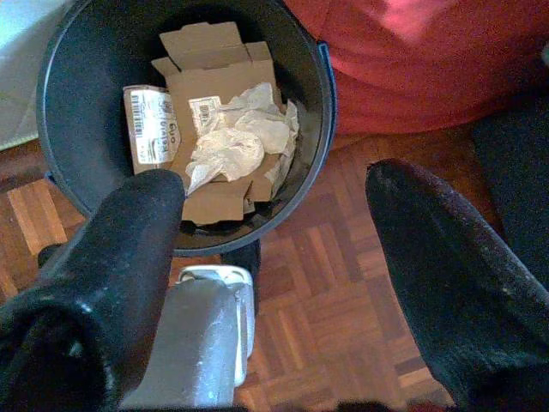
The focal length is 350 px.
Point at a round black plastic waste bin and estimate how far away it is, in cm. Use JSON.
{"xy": [78, 103], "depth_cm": 40.5}
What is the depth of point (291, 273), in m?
0.638
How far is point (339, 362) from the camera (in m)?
0.640
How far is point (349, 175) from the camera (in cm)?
63.5
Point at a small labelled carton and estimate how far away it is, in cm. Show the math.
Position in the image: (150, 124)
Edge pixels: (128, 128), (176, 121)
Size in the image = √((176 − 128)² + (128 − 121)²) = 49 px
Physical size ≈ 6.6 cm
Depth = focal length × physical size ÷ size in the image = 350 × 6.6 ÷ 49 = 47.1 cm
